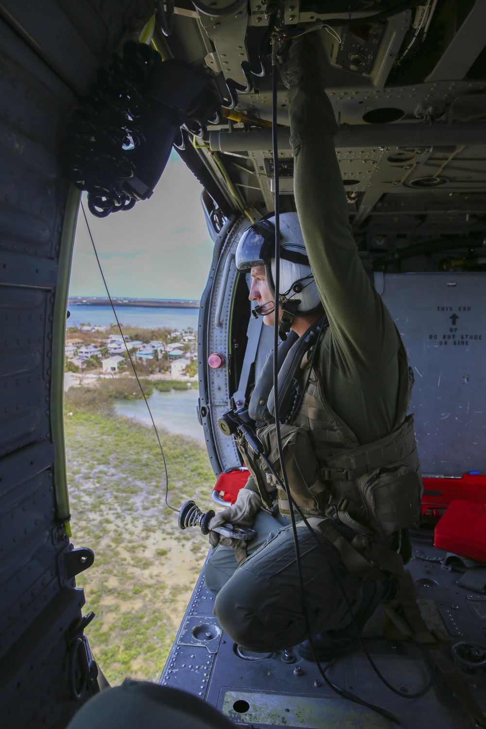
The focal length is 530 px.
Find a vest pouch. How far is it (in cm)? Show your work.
Location: (295, 469)
Edges: (273, 424), (315, 515)
Size in the image = √((315 - 273)² + (515 - 424)²) = 100 px
True size ≈ 24.3 cm
Distance = focal length · true size / size in the image = 530 · 24.3 / 100 = 128.8 cm
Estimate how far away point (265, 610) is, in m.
1.181
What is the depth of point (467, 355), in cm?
229.5
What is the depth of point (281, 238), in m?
1.473
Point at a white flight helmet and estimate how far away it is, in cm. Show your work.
Location: (288, 261)
Edges: (255, 222), (315, 312)
Size in the image = √((315 - 255)² + (312 - 222)²) = 108 px
True size ≈ 29.5 cm
Distance = focal length · true size / size in the image = 530 · 29.5 / 108 = 144.8 cm
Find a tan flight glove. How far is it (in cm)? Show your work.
Location: (237, 519)
Edges: (225, 546), (250, 490)
Size in the image = √((250 - 225)² + (546 - 490)²) = 61 px
True size ≈ 19.2 cm
Distance = focal length · true size / size in the image = 530 · 19.2 / 61 = 166.8 cm
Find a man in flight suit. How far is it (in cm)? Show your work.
Location: (344, 390)
Edges: (292, 644), (305, 36)
Size in the image = √((305 - 292)² + (644 - 36)²) = 608 px
True size ≈ 138.3 cm
Distance = focal length · true size / size in the image = 530 · 138.3 / 608 = 120.6 cm
